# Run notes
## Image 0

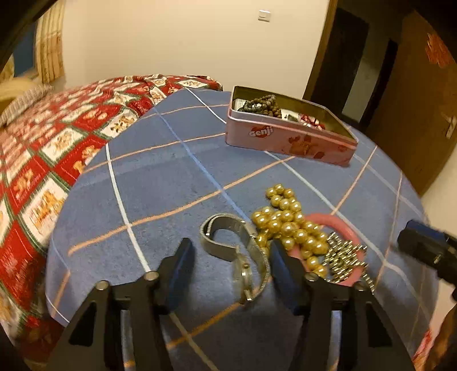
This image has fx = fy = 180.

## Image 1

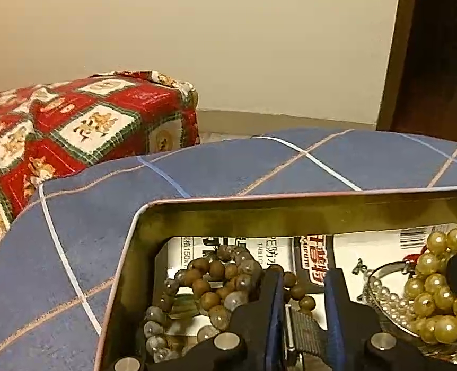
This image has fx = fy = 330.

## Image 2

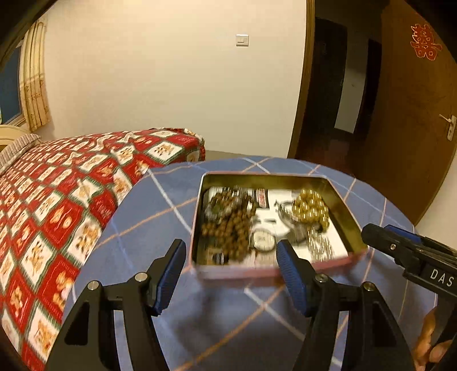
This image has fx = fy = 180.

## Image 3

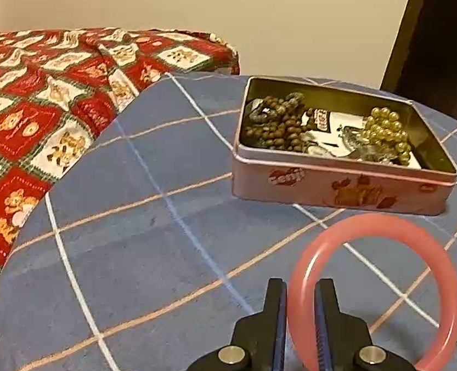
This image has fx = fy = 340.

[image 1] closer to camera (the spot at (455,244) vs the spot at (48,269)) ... The spot at (455,244).
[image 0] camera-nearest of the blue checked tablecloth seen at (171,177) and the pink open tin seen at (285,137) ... The blue checked tablecloth.
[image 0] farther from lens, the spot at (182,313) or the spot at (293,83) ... The spot at (293,83).
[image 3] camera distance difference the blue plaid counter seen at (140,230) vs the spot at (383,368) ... 0.175 meters.
